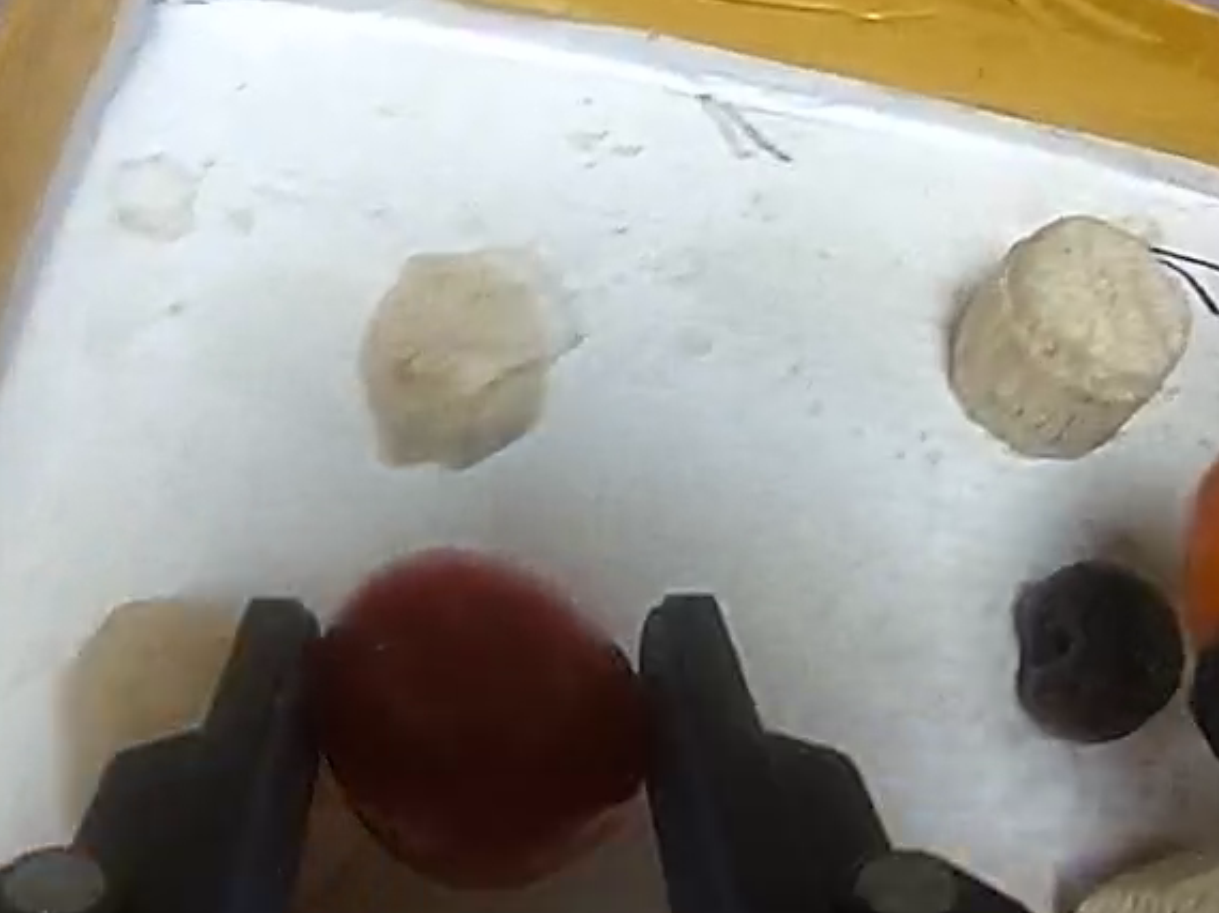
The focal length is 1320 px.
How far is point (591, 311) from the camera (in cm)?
20.0
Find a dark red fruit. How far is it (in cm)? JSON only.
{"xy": [484, 719], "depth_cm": 10.7}
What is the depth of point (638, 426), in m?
0.19
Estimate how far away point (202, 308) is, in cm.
19.0
